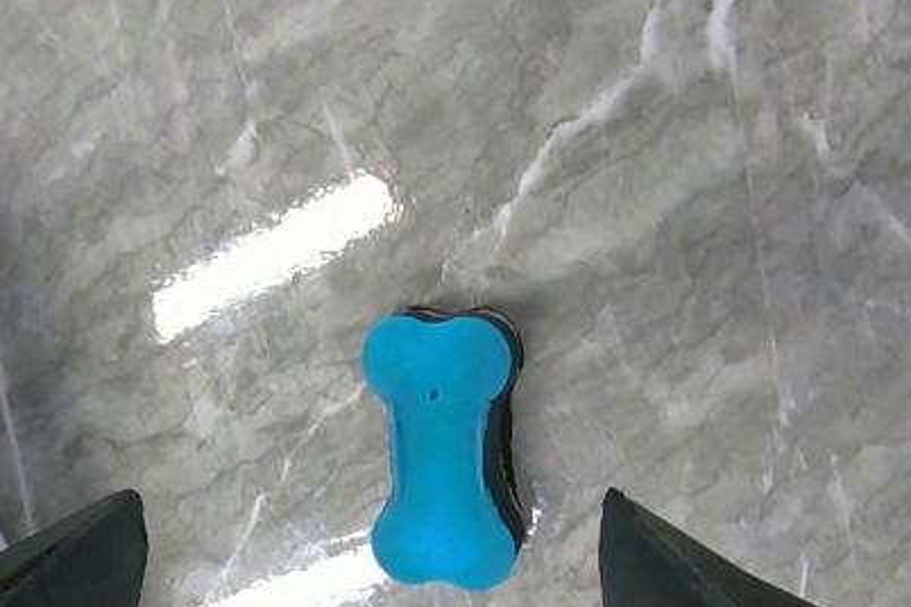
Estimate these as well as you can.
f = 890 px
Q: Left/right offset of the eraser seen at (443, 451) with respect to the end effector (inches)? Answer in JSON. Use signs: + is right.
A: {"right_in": 0.6}
